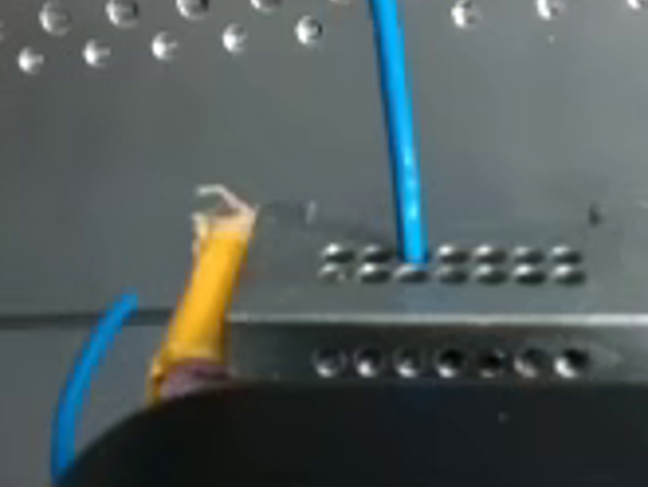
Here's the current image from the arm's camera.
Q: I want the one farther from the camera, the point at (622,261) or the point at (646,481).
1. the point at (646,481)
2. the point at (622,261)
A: 2
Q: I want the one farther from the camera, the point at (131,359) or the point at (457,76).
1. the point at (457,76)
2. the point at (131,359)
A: 2
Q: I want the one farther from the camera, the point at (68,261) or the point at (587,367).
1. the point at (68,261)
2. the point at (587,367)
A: 1
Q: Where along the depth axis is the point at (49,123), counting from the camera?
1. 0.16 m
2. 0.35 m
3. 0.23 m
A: 2
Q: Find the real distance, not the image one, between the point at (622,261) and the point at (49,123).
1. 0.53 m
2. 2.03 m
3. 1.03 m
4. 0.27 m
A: 4
